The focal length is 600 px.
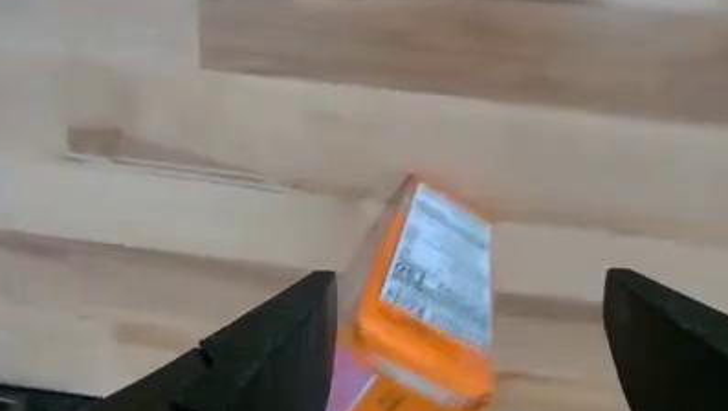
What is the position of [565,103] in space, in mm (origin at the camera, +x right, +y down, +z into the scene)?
(84, -42, 239)

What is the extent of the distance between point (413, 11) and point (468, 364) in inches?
5.65

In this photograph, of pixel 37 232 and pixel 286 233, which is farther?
pixel 37 232

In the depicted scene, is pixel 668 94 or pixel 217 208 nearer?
pixel 668 94

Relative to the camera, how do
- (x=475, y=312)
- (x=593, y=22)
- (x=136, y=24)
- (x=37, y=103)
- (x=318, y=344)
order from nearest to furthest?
1. (x=318, y=344)
2. (x=475, y=312)
3. (x=593, y=22)
4. (x=136, y=24)
5. (x=37, y=103)

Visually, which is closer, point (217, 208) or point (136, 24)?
point (136, 24)

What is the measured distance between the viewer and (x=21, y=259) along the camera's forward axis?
31.5cm

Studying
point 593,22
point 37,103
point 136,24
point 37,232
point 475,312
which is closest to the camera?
point 475,312

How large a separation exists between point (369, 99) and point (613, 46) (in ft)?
0.335

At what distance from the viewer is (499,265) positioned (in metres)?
0.273

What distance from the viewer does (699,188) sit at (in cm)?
24.3

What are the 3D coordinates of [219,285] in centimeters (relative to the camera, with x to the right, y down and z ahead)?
(-7.0, 3.9, 30.2)

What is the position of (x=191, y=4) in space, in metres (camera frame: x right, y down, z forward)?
(-0.070, -0.083, 0.250)

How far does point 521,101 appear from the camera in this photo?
24.2 centimetres

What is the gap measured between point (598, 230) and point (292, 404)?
0.211 m

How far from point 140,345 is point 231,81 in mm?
154

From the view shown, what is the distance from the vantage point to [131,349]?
0.326m

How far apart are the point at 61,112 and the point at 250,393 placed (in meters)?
0.252

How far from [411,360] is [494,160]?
0.418 ft

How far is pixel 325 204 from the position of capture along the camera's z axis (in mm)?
275

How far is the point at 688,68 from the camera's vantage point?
0.740 ft

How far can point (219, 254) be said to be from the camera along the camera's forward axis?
0.295m

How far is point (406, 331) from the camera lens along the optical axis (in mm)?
156
